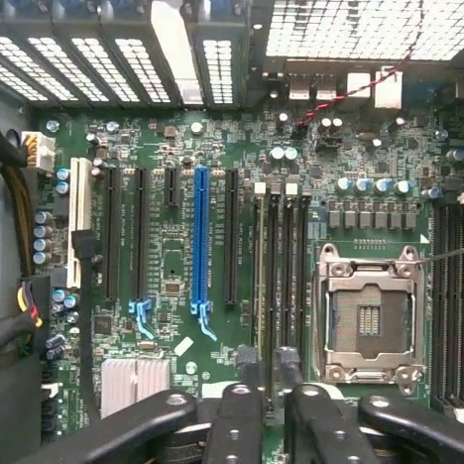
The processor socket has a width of three inches.
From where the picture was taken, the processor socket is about eleven inches away.
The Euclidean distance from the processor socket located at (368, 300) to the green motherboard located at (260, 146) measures five inches.
